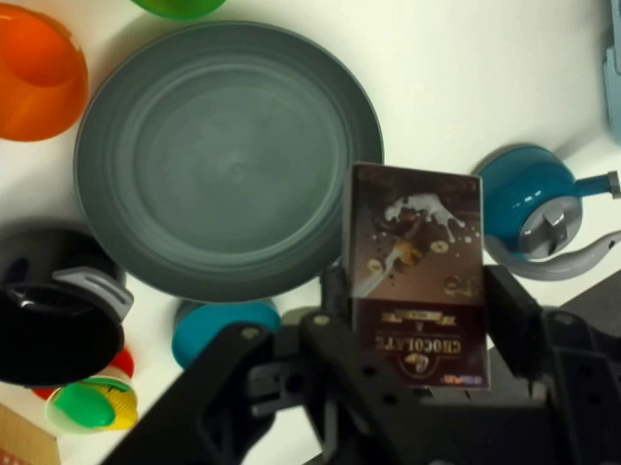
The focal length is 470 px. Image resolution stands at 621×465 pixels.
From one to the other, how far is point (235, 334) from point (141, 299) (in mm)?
387

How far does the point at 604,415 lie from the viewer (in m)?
0.08

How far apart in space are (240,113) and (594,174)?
42.1 cm

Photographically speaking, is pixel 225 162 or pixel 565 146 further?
pixel 565 146

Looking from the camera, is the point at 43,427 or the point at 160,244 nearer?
the point at 160,244

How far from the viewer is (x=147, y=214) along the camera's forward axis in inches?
16.61

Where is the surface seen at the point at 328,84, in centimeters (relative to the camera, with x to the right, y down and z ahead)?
(1.6, -12.4, 39.7)

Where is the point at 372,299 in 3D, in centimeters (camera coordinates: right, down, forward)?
(1.9, 2.1, 14.5)

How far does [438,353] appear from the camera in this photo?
14.4 centimetres

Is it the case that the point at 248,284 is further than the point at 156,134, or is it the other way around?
the point at 248,284

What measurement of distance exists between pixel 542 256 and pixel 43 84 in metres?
0.47

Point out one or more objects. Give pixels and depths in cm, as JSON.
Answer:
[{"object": "large grey plate", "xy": [237, 161], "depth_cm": 42.4}, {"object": "brown chocolate box", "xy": [418, 239], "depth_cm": 15.2}, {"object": "black open pot", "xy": [33, 323], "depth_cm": 43.0}]

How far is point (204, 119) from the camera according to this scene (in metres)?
0.40

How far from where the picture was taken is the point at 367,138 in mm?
423

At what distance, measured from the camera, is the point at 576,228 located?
1.590 feet

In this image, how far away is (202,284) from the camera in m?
0.45

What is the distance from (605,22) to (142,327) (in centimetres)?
54.5

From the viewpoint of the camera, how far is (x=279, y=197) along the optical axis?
45.3 cm
